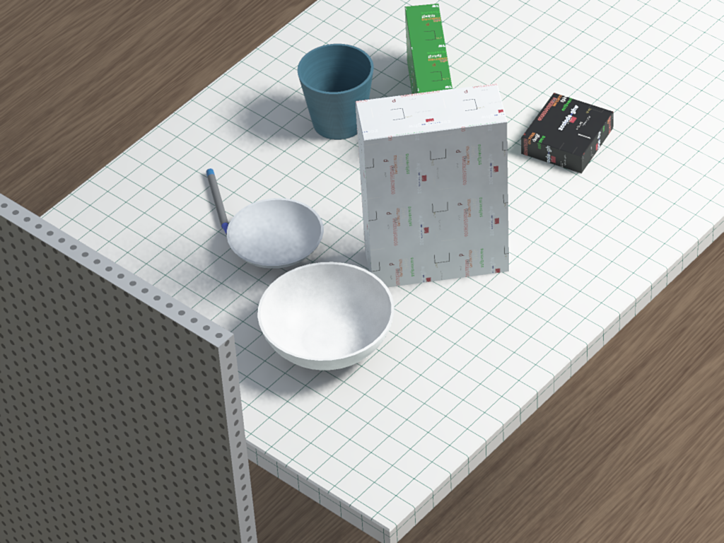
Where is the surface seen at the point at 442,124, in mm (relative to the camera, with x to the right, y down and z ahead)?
(84, -153, 2983)

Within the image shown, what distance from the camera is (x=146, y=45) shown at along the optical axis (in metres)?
4.869

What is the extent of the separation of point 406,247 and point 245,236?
0.665 feet

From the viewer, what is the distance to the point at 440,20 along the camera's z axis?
3.312m

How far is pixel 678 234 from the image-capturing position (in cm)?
316.9

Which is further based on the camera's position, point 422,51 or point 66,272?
point 422,51

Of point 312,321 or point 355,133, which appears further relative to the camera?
point 355,133

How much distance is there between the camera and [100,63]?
15.886ft

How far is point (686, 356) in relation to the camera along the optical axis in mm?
4302

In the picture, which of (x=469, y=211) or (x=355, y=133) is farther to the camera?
(x=355, y=133)

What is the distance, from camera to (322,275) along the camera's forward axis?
3.100m

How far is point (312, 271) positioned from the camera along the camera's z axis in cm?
309.6

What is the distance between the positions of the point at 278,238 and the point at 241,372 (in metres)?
0.201

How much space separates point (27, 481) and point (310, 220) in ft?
1.632

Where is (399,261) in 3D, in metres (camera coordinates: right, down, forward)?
(0.041, -0.010, 3.105)

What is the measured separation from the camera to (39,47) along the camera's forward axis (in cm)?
487.8

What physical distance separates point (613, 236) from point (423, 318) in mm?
243

